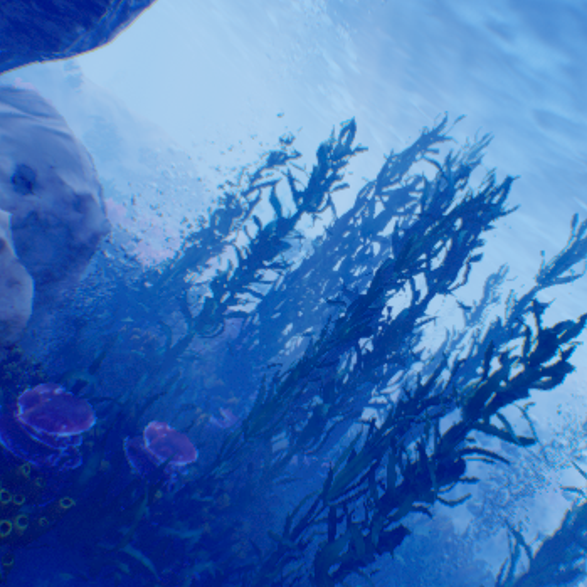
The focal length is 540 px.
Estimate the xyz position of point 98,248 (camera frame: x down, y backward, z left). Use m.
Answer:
(-0.62, -7.80, 2.60)

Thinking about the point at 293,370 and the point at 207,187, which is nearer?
the point at 293,370

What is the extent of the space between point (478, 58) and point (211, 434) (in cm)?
1572

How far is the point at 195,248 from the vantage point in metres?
10.4

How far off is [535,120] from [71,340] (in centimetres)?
1719

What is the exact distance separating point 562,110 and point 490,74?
3097 mm

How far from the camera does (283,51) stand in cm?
3921

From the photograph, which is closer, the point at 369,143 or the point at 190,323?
the point at 190,323

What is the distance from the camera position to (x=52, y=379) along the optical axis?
7755 mm

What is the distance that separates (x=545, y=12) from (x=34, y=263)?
44.1ft

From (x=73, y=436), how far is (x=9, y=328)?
5.15ft

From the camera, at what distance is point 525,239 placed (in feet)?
106

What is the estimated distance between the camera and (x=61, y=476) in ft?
21.2

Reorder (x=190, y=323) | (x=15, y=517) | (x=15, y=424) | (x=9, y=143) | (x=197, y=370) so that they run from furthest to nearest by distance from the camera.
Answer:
(x=197, y=370) → (x=190, y=323) → (x=9, y=143) → (x=15, y=424) → (x=15, y=517)

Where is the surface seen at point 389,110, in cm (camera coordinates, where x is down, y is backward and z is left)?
(-1086, -3137, -582)

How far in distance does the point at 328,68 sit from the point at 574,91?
21168mm

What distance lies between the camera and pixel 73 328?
28.8 ft

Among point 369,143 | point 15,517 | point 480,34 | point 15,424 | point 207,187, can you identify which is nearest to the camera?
point 15,517

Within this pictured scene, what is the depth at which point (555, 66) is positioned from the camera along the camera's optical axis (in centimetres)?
1482

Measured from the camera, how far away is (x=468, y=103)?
21789 millimetres

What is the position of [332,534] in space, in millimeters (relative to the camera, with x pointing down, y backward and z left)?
(2770, -6193, -481)

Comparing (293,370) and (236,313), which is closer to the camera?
(293,370)

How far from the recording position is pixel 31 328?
7409 mm
